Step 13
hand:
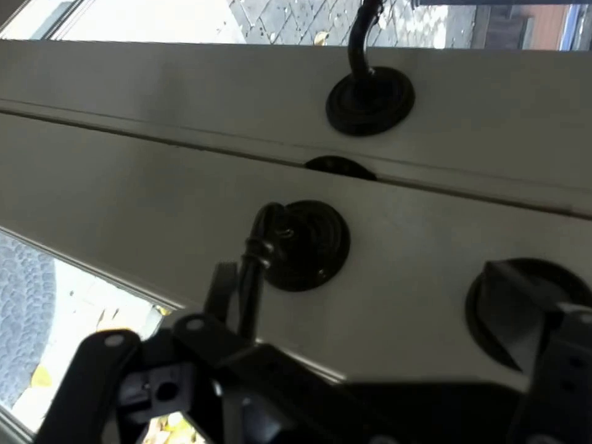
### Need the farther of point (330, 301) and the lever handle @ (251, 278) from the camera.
point (330, 301)

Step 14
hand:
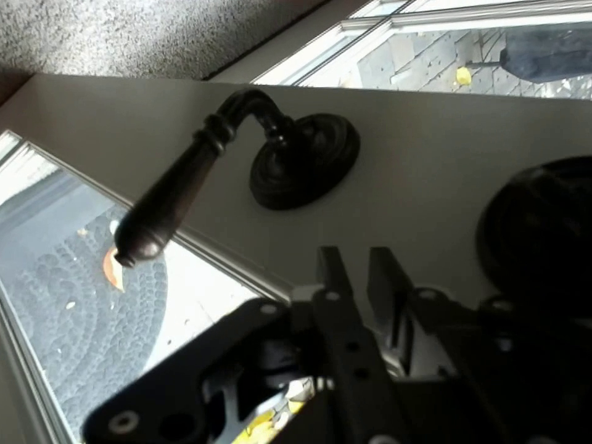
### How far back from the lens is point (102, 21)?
94.8 centimetres

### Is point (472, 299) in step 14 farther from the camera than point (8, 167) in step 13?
no

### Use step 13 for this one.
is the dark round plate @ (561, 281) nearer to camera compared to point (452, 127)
yes

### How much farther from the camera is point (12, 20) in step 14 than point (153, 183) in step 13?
46.3 centimetres

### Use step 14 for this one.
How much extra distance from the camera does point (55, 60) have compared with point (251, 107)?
69.4 centimetres

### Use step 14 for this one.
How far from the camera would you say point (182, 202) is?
19.8 centimetres

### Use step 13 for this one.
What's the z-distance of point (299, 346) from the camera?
26.7 centimetres

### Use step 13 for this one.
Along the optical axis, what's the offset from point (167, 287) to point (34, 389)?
89.6 centimetres

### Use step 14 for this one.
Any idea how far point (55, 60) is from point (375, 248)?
97.4 centimetres

